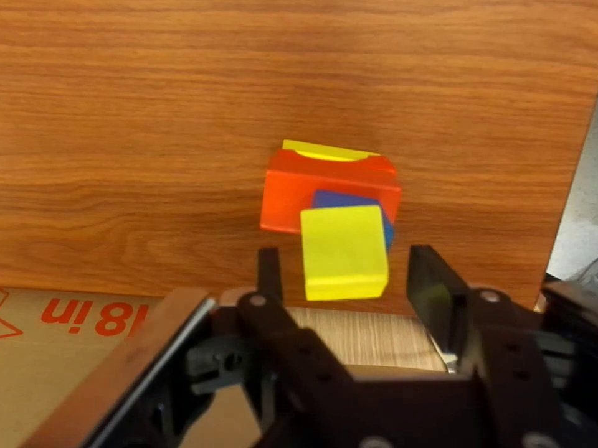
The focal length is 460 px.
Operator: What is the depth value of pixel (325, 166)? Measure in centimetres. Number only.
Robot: 23.2
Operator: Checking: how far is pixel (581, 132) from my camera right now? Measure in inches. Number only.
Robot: 11.5
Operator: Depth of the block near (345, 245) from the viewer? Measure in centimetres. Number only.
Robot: 17.2
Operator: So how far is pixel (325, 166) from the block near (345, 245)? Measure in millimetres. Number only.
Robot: 71
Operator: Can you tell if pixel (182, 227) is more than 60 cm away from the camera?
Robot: No.
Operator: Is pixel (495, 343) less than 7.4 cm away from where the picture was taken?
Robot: No.
